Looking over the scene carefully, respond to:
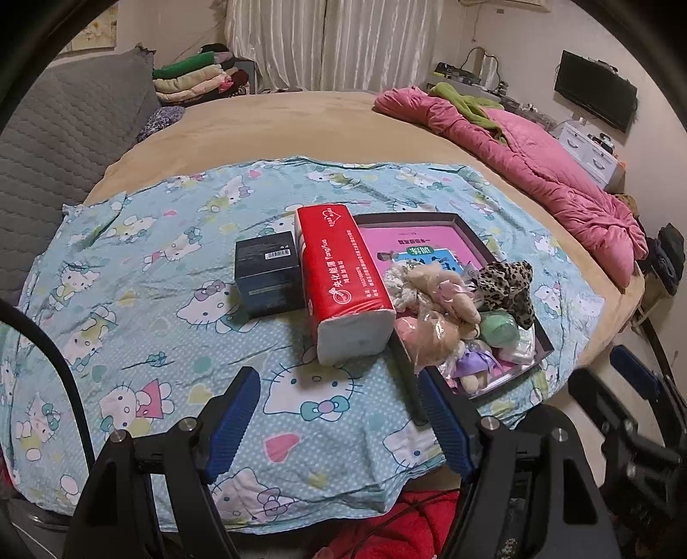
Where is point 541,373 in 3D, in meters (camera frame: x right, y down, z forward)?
(0.288, 0.104, 0.288)

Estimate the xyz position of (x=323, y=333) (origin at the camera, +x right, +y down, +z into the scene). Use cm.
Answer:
(-1.5, 2.9, 23.2)

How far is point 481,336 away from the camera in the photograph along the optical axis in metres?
0.284

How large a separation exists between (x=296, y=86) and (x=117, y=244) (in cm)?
261.3

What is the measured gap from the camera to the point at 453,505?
222 mm

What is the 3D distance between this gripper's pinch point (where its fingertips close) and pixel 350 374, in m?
0.158

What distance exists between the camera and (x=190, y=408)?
231mm

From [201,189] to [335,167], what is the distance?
31.3cm

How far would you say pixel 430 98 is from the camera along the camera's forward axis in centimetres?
83.0

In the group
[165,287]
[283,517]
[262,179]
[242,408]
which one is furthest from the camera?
[262,179]

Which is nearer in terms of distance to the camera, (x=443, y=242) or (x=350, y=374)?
(x=350, y=374)

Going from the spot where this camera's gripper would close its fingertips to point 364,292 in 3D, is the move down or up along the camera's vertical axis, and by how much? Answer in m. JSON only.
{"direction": "up", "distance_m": 0.042}

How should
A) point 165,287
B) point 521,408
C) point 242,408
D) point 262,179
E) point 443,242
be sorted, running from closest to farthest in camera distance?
point 242,408
point 521,408
point 165,287
point 443,242
point 262,179

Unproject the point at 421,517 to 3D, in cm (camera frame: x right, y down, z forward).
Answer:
(9.6, 25.8, 22.4)

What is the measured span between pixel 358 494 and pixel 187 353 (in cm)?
24.2

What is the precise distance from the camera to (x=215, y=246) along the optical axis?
1.268ft

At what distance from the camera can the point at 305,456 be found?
0.723 ft

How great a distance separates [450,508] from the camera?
0.219 meters

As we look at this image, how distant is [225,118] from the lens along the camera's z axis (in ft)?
2.783

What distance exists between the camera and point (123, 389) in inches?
8.65

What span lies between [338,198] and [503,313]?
0.368 meters

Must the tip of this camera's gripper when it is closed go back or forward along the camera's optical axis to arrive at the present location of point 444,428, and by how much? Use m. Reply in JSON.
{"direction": "back", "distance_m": 0.047}

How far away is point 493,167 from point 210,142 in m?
0.954

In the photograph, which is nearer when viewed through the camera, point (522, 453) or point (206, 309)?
point (522, 453)

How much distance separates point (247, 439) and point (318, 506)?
0.330 feet

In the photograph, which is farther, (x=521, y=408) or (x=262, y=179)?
(x=262, y=179)

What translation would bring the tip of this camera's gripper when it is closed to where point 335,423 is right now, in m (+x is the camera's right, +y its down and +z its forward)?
(-0.006, 0.085, 0.109)
